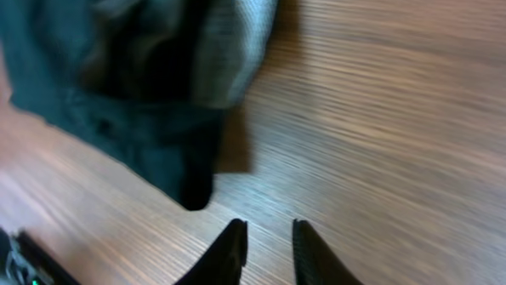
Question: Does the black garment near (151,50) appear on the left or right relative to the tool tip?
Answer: left

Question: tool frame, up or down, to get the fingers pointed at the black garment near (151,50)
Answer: up

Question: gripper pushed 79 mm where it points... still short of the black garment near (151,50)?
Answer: yes

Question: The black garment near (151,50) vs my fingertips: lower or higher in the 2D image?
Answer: higher

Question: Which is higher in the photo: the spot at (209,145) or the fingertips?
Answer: the spot at (209,145)

